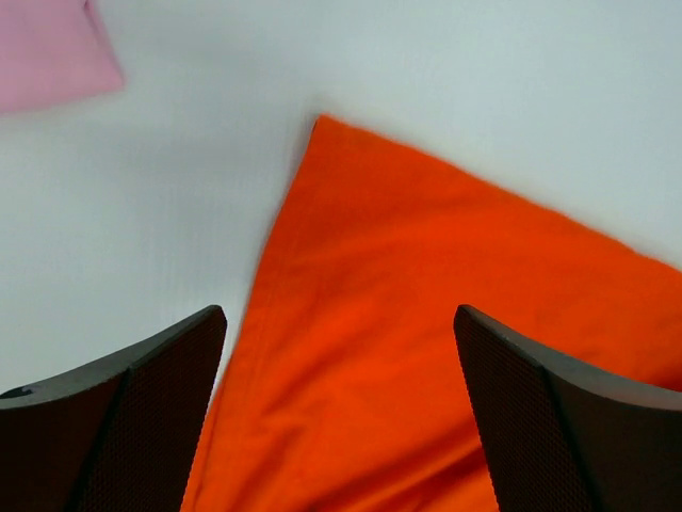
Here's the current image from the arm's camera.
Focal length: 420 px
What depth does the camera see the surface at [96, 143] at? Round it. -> Somewhere near 23 cm.
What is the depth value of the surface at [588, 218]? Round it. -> It's roughly 27 cm from the lens.
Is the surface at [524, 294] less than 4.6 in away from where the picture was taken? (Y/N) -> N.
